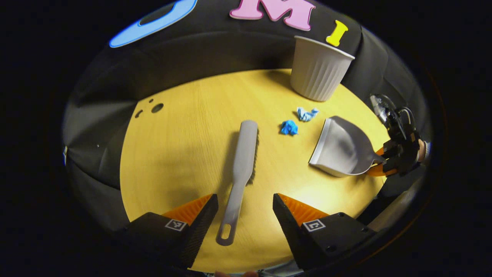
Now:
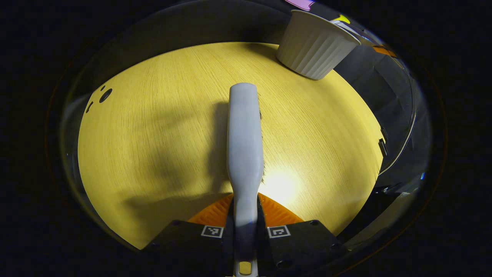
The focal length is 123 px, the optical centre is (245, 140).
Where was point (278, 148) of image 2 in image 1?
[284, 148]
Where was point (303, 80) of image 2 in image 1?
[310, 103]
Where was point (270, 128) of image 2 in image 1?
[279, 136]
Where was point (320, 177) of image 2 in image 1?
[316, 171]
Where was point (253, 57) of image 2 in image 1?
[273, 87]
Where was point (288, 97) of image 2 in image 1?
[295, 117]
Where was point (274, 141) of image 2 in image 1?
[281, 144]
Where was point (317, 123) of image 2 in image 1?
[317, 134]
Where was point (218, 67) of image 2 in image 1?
[248, 97]
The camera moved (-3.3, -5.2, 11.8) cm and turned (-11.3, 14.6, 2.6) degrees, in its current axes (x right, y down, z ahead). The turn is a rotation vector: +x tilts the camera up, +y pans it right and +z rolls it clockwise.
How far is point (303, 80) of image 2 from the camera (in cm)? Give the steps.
In image 1: (310, 103)
Lens distortion: too large to triangulate
Estimated depth ≈ 28.4 cm
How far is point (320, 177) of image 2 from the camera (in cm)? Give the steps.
In image 1: (316, 171)
Lens distortion: too large to triangulate
Estimated depth ≈ 18.5 cm
